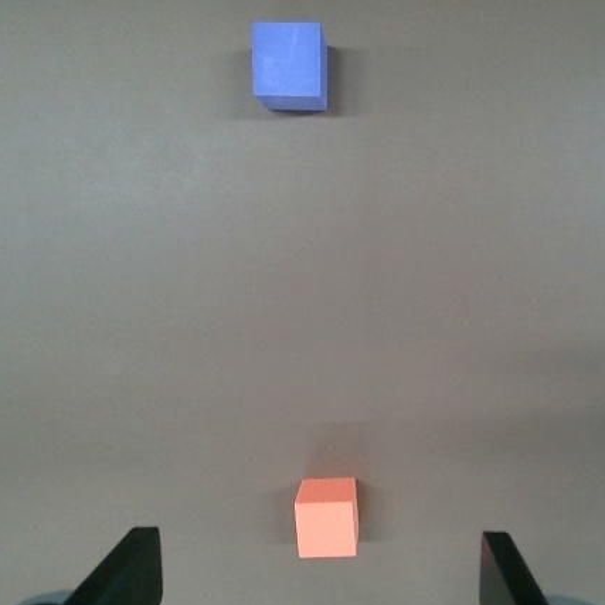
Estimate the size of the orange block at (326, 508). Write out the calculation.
Actual size ≈ 8.1 cm
Endpoints: (325, 480), (328, 557)
Apparent size = √((328 − 325)² + (557 − 480)²) = 77 px
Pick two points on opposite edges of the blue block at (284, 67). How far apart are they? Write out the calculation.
Actual size ≈ 6.5 cm
Endpoints: (252, 67), (326, 67)
Apparent size = 326 − 252 = 74 px
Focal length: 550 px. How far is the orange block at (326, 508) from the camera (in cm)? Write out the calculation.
Depth = focal length × actual size / apparent size = 550 × 8.1 / 77 = 57.9 cm
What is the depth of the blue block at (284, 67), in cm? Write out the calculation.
Depth = focal length × actual size / apparent size = 550 × 6.5 / 74 = 48.3 cm
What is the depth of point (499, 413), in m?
0.599
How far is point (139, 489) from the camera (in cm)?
62.9
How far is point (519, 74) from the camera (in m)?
0.528
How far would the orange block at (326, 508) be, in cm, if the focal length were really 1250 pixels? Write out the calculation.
Depth = focal length × actual size / apparent size = 1250 × 8.1 / 77 = 131.5 cm
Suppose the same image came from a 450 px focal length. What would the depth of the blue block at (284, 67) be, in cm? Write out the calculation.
Depth = focal length × actual size / apparent size = 450 × 6.5 / 74 = 39.5 cm
